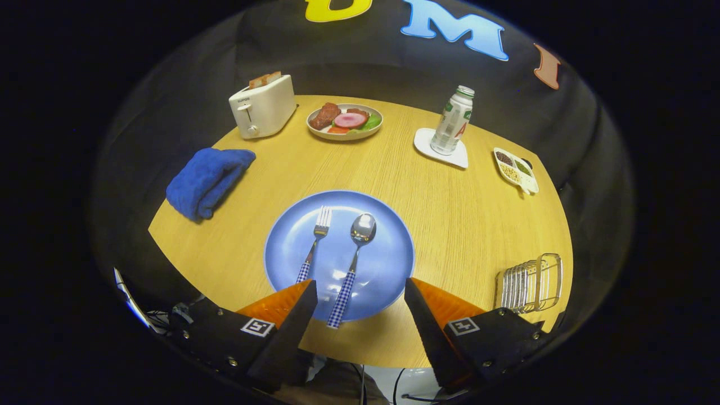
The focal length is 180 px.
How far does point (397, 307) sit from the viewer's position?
0.215 m

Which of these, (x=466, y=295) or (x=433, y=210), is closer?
(x=466, y=295)

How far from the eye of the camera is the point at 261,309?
0.280ft

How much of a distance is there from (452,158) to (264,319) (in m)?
0.481

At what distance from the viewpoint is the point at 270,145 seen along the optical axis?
1.427 feet

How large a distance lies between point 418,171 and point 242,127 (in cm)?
50.6

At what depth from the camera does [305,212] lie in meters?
0.286

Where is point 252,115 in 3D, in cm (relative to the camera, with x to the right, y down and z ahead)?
(-30.2, -29.3, 36.4)

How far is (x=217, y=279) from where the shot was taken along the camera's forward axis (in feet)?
0.719

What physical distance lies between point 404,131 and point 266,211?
0.434 m

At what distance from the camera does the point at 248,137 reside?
1.452ft

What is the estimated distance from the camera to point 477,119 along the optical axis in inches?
21.08

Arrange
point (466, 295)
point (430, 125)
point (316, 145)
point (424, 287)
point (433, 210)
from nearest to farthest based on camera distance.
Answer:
point (424, 287) → point (466, 295) → point (433, 210) → point (316, 145) → point (430, 125)

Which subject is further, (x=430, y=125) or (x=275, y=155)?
(x=430, y=125)

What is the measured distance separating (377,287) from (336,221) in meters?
0.132

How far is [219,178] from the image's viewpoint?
0.959 ft

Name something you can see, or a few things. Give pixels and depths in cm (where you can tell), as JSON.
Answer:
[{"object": "folded blue towel", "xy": [208, 179], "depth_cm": 26.3}, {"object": "wire cutlery holder", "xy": [531, 281]}, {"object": "fork", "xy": [314, 244], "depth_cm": 25.9}, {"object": "boxy white toaster", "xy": [263, 107], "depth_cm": 35.6}, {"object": "spoon", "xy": [353, 264], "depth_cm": 24.7}, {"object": "plastic bottle", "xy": [453, 121], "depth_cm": 32.6}]

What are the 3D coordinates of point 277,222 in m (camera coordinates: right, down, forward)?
(-0.128, 0.021, 0.250)
